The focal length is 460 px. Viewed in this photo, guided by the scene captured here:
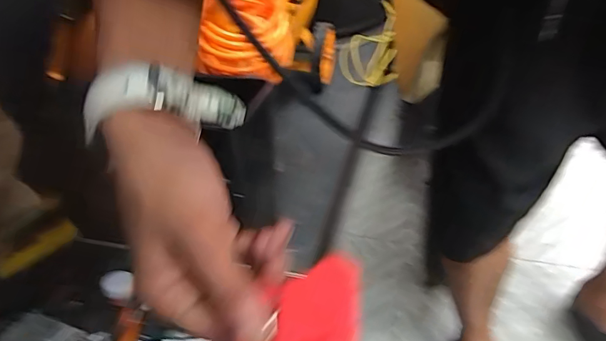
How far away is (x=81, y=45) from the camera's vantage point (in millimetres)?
650

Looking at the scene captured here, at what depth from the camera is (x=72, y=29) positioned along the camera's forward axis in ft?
2.059

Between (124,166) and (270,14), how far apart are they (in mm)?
471

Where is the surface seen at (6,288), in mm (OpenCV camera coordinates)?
(-388, 156, 578)

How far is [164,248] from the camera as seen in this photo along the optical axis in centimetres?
21.0

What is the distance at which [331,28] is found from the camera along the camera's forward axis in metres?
1.096

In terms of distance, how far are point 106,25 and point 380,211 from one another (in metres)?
0.984

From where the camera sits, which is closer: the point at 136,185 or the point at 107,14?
the point at 136,185

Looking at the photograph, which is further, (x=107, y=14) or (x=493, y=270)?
(x=493, y=270)

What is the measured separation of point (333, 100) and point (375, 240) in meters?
0.351

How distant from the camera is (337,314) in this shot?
0.206 m

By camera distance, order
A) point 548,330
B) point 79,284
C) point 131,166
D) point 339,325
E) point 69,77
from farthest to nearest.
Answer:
1. point 548,330
2. point 69,77
3. point 79,284
4. point 131,166
5. point 339,325

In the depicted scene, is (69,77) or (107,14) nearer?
(107,14)

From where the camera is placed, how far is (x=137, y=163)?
8.91 inches

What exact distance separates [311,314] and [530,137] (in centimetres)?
31.8

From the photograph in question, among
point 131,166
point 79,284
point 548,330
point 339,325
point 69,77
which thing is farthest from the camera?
point 548,330

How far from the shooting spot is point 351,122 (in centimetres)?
111.9

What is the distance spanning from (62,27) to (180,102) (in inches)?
18.42

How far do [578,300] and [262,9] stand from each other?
76.4 cm

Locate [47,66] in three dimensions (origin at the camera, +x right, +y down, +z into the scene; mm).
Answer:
(-342, -137, 626)

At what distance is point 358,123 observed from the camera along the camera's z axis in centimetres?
112.6

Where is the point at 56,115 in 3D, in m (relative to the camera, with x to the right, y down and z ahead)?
(-0.346, -0.075, 0.648)

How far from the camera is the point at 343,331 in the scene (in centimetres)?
20.1
